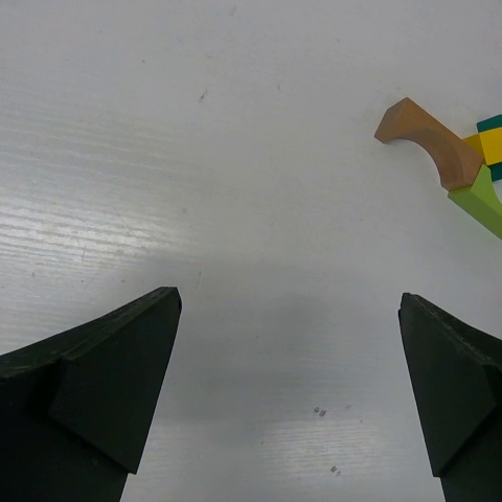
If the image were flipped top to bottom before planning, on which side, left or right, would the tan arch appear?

Right.

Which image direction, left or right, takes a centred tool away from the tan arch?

Left.

